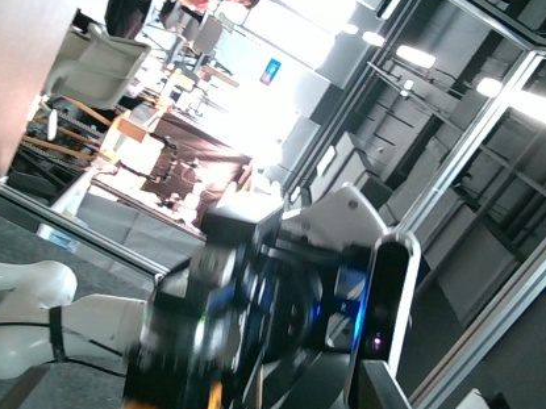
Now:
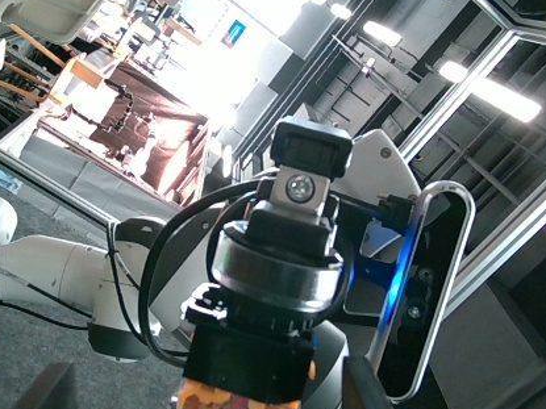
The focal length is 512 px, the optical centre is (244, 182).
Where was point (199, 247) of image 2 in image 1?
hidden
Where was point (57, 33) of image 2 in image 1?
[101, 99]
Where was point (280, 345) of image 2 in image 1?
moved
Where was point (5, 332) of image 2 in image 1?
[73, 385]
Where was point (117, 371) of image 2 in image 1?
out of view
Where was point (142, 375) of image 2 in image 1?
out of view
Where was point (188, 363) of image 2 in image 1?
moved
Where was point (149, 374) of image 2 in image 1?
out of view
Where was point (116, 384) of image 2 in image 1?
out of view
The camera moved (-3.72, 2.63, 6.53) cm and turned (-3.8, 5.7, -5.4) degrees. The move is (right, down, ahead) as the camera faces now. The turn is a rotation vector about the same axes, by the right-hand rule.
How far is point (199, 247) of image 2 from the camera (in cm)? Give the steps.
Same point in image 1: hidden, so can't triangulate
Estimated depth ≈ 38.6 cm
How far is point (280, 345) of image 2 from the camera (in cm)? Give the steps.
Same point in image 1: it moved, so can't triangulate
Estimated depth ≈ 18.9 cm
